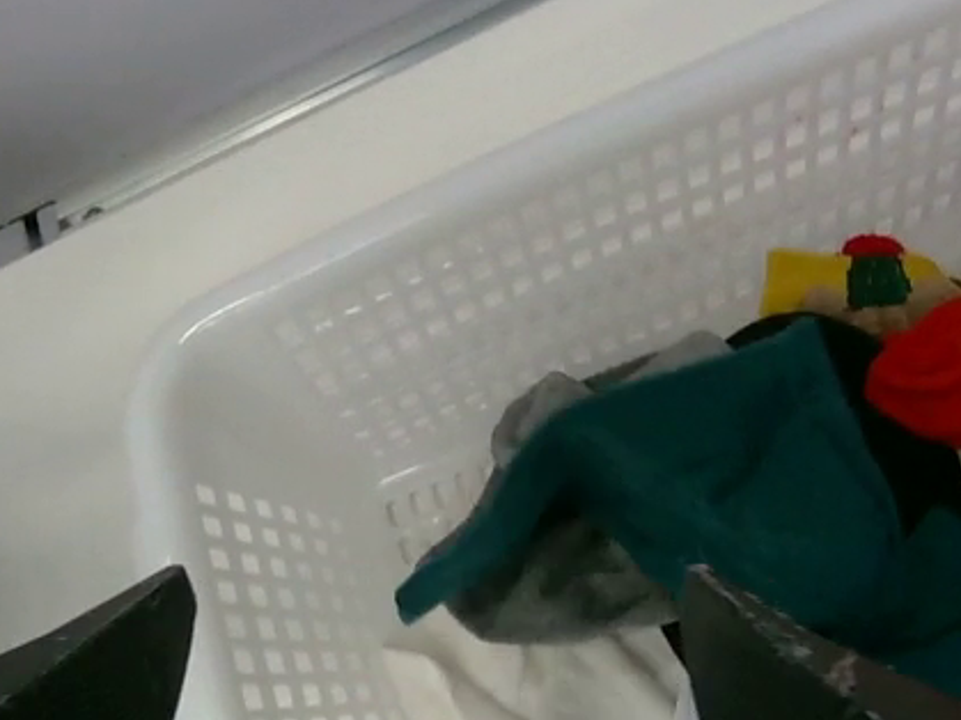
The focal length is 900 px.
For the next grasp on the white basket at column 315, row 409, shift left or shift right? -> left
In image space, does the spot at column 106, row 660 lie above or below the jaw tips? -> below
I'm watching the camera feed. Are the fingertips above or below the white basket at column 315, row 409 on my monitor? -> below
